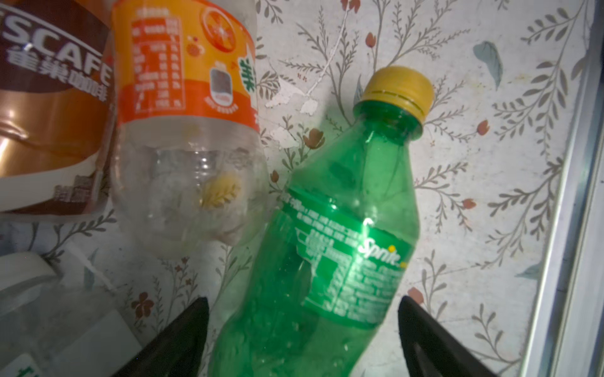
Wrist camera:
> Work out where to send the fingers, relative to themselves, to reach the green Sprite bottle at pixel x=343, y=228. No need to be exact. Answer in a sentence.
The hand-frame displacement from the fingertips to the green Sprite bottle at pixel x=343, y=228 is 15 millimeters right, 43 millimeters up and 1 millimeter back.
